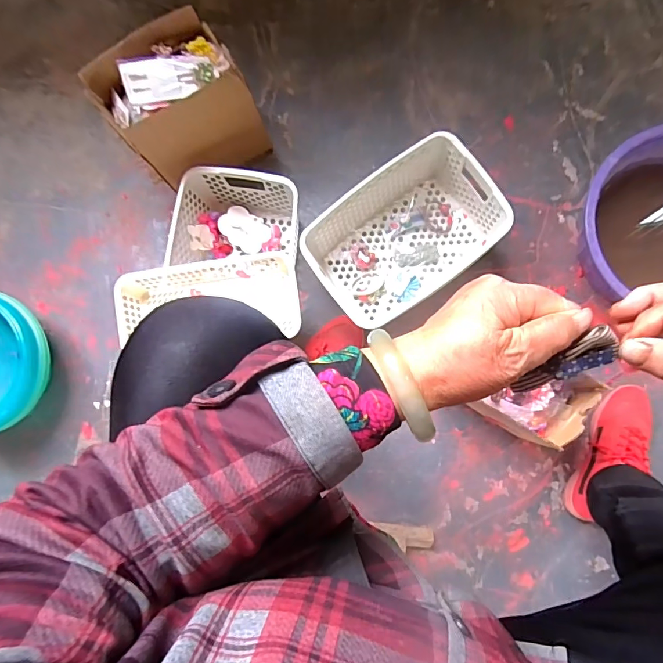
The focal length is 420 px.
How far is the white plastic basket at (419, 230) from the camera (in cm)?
69.3
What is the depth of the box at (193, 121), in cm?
65.5
